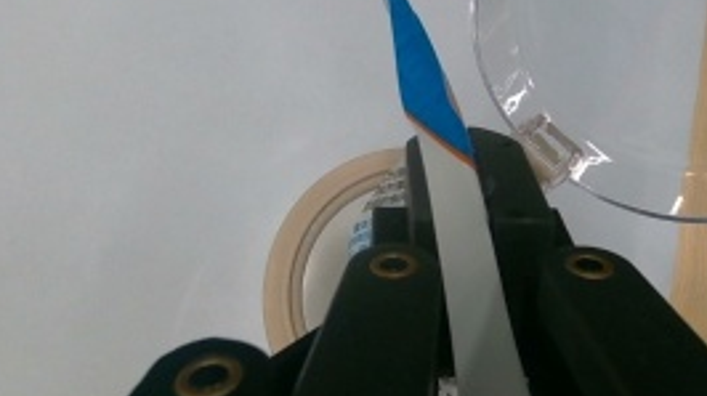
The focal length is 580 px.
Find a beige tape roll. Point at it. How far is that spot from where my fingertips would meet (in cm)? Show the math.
Where the fingertips would meet: at (471, 201), depth ≈ 11.2 cm
Beige tape roll: at (354, 176), depth ≈ 15.4 cm
Ahead = object depth - fingertip depth = 15.4 - 11.2 = 4.2 cm
Right of the fingertips ≈ -2.7 cm
Down from the fingertips ≈ -0.6 cm
Distance = √(ahead² + right² + down²) = √(4.2² + (-2.7)² + (-0.6)²) = 5.0 cm
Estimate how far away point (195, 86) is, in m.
0.25
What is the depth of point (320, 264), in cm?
15.0
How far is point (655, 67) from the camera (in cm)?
29.9
